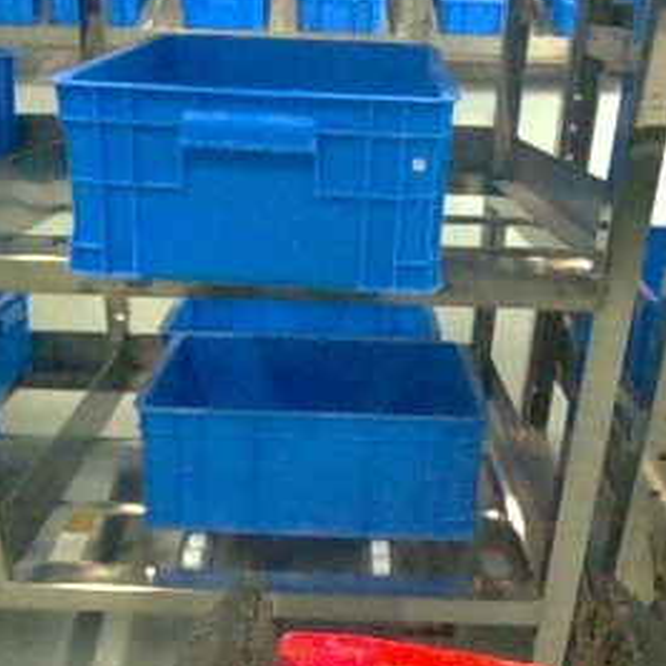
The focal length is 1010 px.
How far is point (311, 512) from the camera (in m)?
1.245
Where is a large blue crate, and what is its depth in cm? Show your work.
Pixel: (231, 158)
Endpoints: (70, 154), (446, 170)
Size in pixels = √((446 - 70)² + (170 - 154)²) = 376 px
True size ≈ 30.2 cm
Depth = focal length × true size / size in pixels = 1010 × 30.2 / 376 = 81.1 cm
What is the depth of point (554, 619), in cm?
116.5
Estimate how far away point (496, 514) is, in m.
1.349
